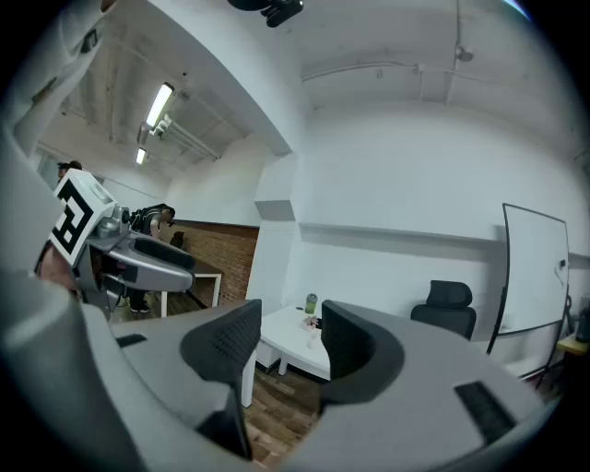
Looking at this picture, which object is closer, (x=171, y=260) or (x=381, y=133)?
(x=171, y=260)

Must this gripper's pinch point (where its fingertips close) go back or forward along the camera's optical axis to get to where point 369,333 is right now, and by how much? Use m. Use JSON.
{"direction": "back", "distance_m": 0.047}

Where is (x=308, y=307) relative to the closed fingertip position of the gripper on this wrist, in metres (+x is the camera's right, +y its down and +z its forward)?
(0.114, 0.524, 0.885)

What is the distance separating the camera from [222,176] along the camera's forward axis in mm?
2185

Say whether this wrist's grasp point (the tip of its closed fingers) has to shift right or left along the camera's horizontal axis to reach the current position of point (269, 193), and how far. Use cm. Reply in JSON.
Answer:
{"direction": "left", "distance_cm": 22.1}

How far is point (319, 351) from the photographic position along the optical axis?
0.53m

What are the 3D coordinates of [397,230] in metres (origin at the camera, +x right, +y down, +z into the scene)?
(0.741, -0.018, 0.864)

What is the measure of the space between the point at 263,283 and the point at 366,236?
101.2cm

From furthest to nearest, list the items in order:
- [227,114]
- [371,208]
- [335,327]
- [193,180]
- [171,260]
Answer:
[193,180]
[227,114]
[371,208]
[171,260]
[335,327]

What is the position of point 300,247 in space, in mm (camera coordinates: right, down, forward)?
(53, 142, 1313)

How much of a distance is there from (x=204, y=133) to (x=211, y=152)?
0.48 m

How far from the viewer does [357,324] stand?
0.07 metres

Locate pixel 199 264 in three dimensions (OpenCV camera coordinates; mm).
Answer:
(-1484, 494, 1902)

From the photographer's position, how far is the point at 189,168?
3.40 m

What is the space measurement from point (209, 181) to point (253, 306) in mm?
3026

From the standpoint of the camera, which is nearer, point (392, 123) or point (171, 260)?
point (171, 260)

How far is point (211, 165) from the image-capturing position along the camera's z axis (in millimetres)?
2577

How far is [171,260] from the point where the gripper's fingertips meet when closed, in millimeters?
196

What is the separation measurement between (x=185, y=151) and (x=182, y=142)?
3.047 ft

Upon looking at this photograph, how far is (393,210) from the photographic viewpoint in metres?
0.90

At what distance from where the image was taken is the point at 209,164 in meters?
2.65

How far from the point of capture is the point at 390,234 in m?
1.01

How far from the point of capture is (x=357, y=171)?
110.2 cm

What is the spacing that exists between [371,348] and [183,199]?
163.17 inches

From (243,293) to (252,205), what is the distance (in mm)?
1094

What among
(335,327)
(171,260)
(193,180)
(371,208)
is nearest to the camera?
(335,327)

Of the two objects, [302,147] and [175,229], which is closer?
[302,147]
